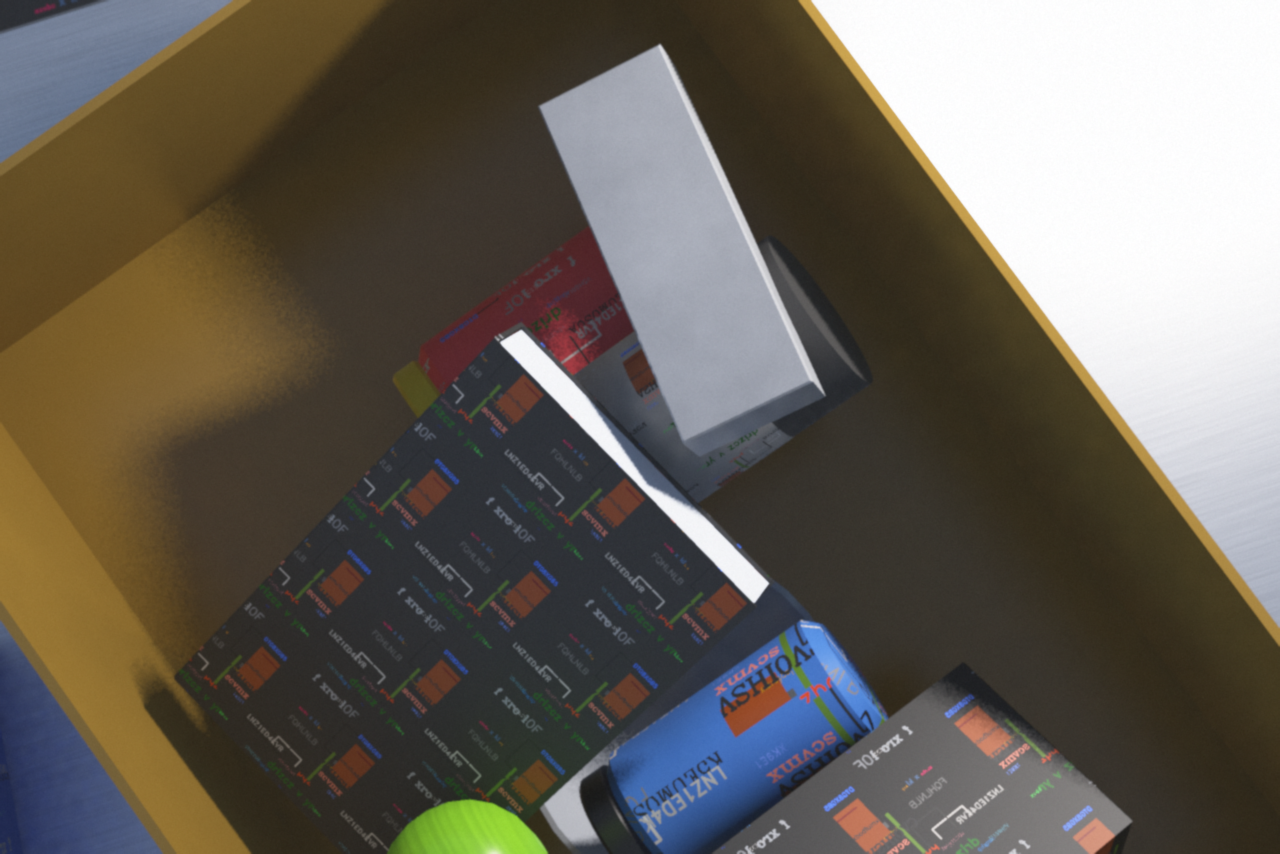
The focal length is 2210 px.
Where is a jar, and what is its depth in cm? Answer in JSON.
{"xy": [733, 748], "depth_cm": 93.7}
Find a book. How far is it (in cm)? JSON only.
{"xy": [474, 609], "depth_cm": 90.1}
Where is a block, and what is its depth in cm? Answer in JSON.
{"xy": [680, 252], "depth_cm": 88.5}
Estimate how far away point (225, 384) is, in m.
1.081
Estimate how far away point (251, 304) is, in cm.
108.4
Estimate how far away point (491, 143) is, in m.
1.092
